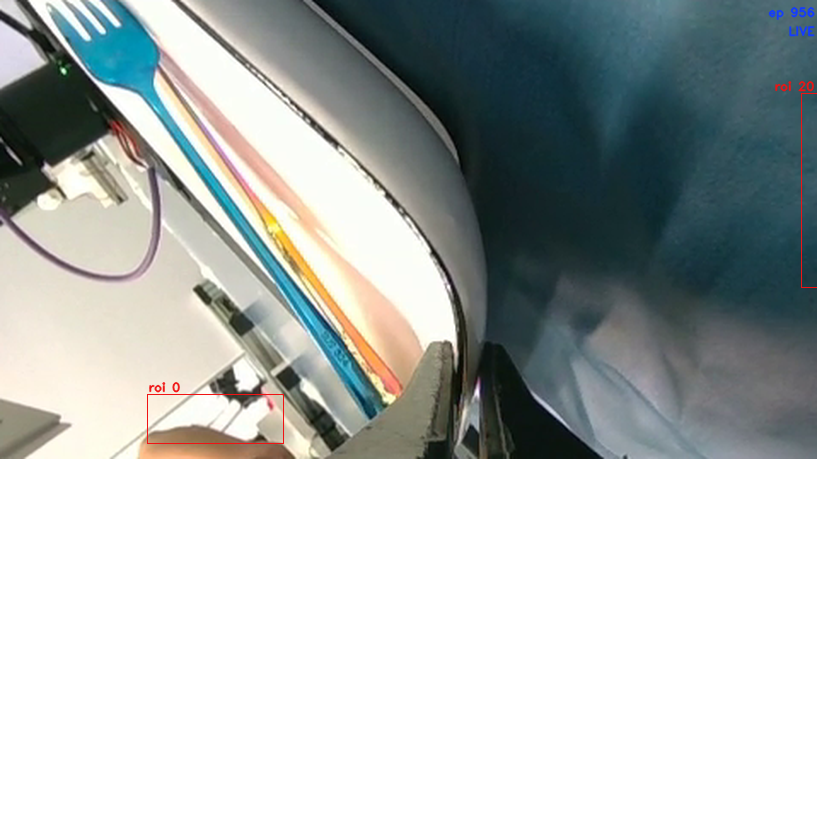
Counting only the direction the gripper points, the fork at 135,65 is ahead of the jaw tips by 10.8 cm.
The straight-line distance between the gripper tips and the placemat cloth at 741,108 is 8.6 cm.
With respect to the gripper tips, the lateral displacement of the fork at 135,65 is 10.8 cm to the left.
